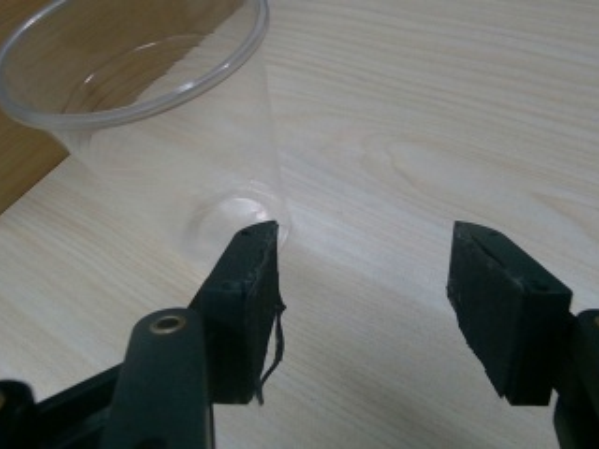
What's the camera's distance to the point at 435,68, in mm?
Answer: 225 mm
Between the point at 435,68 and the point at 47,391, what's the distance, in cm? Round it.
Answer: 24 cm
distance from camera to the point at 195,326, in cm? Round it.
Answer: 7 cm
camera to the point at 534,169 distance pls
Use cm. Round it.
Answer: 18 cm
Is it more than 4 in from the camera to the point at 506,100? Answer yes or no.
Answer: yes
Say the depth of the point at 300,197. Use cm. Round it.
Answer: 19 cm
